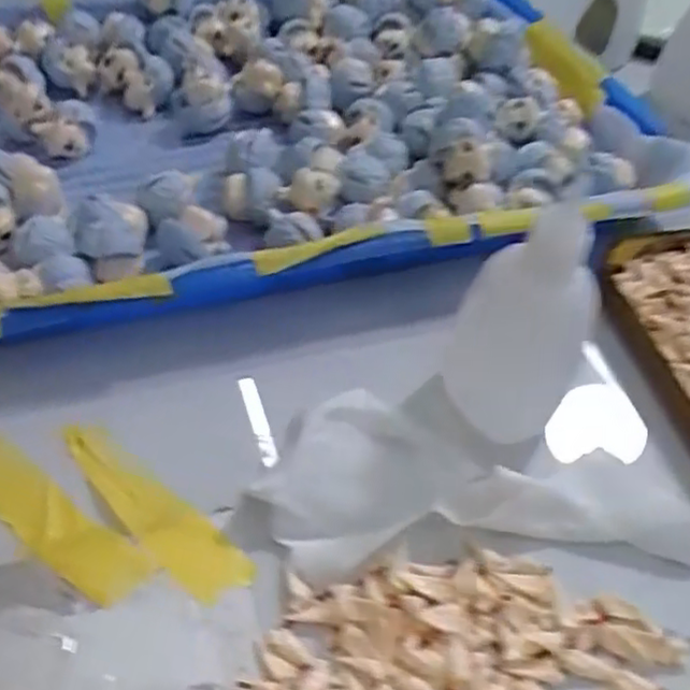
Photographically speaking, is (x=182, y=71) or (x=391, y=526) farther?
(x=182, y=71)

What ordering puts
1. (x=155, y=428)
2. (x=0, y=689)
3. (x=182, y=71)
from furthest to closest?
(x=182, y=71), (x=155, y=428), (x=0, y=689)

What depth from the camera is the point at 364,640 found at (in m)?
0.204

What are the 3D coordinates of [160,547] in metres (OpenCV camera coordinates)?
(-0.057, 0.063, 0.217)

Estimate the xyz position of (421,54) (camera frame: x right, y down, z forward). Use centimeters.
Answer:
(3.8, -14.6, 38.3)

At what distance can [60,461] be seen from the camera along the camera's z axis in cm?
23.9

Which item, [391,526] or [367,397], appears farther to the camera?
[367,397]

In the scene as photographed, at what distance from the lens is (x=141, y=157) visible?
34.9cm

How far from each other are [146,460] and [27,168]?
0.471 feet

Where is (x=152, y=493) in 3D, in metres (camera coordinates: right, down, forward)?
(-0.063, 0.049, 0.232)

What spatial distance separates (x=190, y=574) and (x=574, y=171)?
236 mm

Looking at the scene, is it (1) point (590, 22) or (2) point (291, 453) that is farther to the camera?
(1) point (590, 22)

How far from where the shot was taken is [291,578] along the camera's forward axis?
0.215 meters

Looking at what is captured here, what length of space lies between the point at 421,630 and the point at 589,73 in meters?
0.297

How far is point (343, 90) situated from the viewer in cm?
36.9

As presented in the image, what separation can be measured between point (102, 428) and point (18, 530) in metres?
0.045

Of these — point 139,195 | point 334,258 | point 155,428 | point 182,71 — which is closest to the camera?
point 155,428

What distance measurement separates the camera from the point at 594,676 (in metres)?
0.207

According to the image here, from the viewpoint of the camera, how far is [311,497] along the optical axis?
22.6cm

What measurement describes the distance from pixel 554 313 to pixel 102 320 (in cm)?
16.5

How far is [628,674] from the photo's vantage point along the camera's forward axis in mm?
207

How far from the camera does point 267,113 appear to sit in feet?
1.228

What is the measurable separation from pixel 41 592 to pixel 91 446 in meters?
0.055
